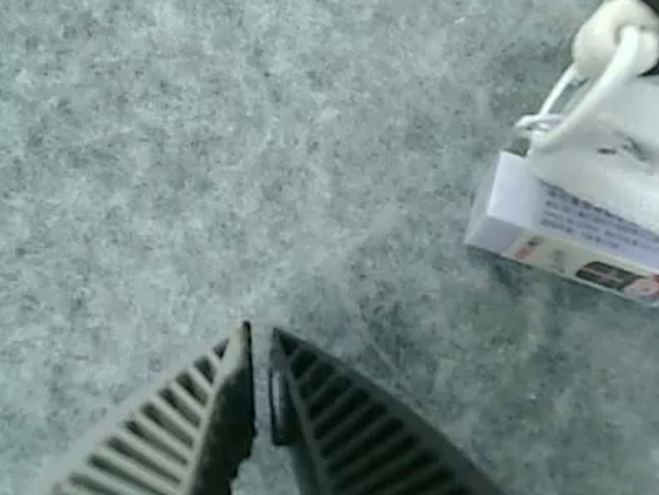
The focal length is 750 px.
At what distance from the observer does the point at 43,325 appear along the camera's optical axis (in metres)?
0.142

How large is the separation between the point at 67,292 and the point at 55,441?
0.091 feet

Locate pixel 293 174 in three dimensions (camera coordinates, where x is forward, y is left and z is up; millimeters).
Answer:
(149, 7, 15)

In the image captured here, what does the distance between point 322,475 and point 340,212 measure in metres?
0.064

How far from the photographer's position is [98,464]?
96 millimetres

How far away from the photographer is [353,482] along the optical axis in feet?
0.308

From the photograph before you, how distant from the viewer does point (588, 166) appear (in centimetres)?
13.7

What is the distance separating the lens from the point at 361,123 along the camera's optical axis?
152 millimetres

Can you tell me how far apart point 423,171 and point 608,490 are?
70 millimetres

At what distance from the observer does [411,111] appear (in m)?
0.153

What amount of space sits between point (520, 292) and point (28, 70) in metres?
0.108

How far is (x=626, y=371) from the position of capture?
144 millimetres

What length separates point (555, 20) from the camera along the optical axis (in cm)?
15.8

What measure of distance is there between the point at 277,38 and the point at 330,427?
8.5cm

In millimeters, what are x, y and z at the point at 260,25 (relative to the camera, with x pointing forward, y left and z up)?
(156, 14, 46)

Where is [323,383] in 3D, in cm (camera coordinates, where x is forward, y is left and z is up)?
(11.7, 0.1, -2.1)

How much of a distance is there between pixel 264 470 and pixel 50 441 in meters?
0.040

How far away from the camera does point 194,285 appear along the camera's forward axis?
5.68 inches
